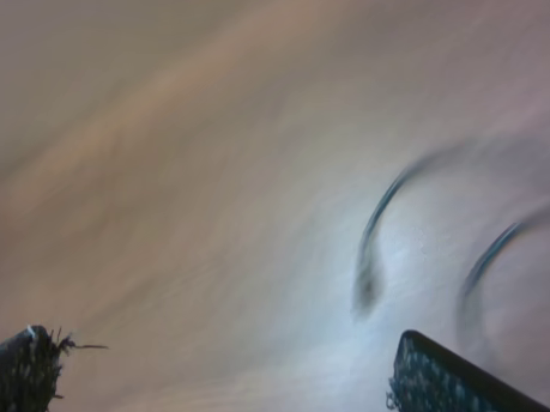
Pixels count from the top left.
**Which one is closer to the lens, the spot at pixel [408, 79] or the spot at pixel [97, 175], in this image?**
the spot at pixel [408, 79]

**The spot at pixel [285, 363]: less than 500 millimetres from camera?**
yes

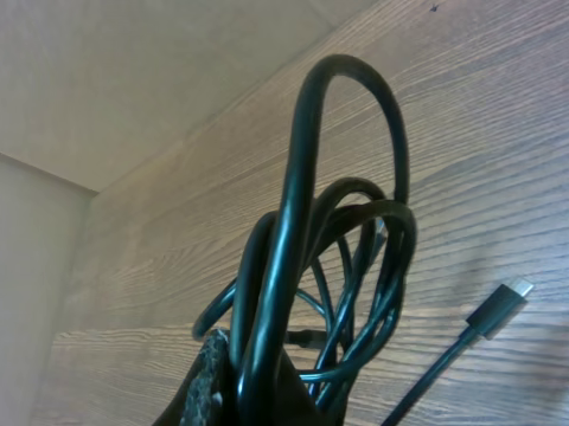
**Which one is closer to the lens, the spot at pixel [549, 210] or the spot at pixel [326, 111], in this image?**
the spot at pixel [549, 210]

**The spot at pixel [251, 98]: less than 1000 millimetres from camera?**
yes

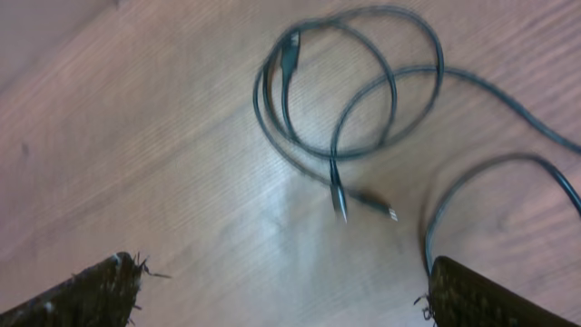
**The spot at pixel [267, 131]: less than 600 millimetres from camera?**
yes

